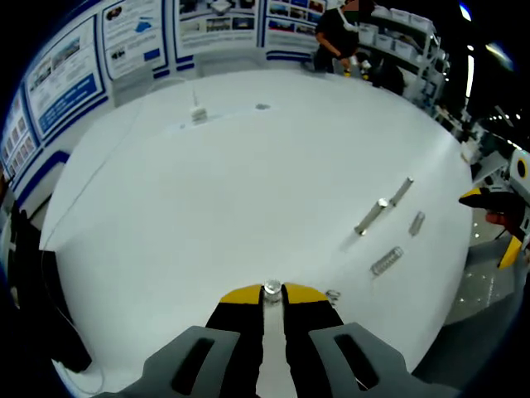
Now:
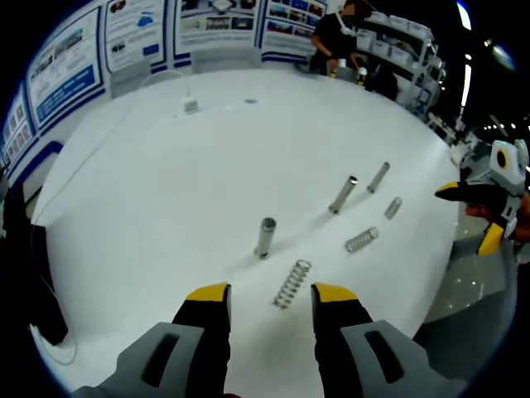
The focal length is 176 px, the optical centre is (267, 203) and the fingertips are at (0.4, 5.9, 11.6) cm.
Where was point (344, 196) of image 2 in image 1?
[371, 218]
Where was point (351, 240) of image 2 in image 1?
[377, 262]
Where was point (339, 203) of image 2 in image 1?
[366, 224]
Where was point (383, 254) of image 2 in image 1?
[405, 274]
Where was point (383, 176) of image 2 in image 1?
[405, 191]
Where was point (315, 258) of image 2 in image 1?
[343, 285]
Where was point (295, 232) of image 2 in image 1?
[322, 258]
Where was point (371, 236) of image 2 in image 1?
[395, 256]
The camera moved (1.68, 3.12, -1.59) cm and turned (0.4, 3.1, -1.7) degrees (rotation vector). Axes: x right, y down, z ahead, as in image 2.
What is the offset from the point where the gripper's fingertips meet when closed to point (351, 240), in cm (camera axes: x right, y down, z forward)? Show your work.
In image 1: (377, 262)
Lens distortion: too large to triangulate
Estimated depth ≈ 19.3 cm
Right of the camera ≈ 10.2 cm
Down from the camera ≈ 4.5 cm
Offset = (right, down, depth) − fingertips = (10.2, 4.5, 19.3) − (0.4, 5.9, 11.6) = (9.8, -1.4, 7.7) cm
Between the fingers? no
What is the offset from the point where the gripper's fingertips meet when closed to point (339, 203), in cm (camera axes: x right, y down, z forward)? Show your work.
In image 1: (366, 224)
Lens distortion: too large to triangulate
Estimated depth ≈ 20.7 cm
Right of the camera ≈ 9.0 cm
Down from the camera ≈ 0.1 cm
Offset = (right, down, depth) − fingertips = (9.0, 0.1, 20.7) − (0.4, 5.9, 11.6) = (8.6, -5.8, 9.1) cm
Between the fingers? no
